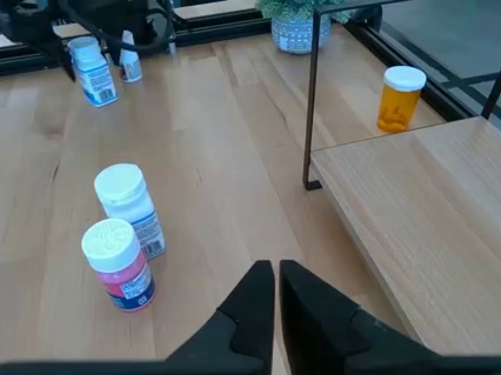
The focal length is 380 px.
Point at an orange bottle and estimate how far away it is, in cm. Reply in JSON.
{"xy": [403, 76], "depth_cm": 42.3}
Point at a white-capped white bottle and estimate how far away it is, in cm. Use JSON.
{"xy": [89, 62], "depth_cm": 50.5}
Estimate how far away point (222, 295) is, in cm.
31.6
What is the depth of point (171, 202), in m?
0.399
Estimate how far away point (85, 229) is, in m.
0.381
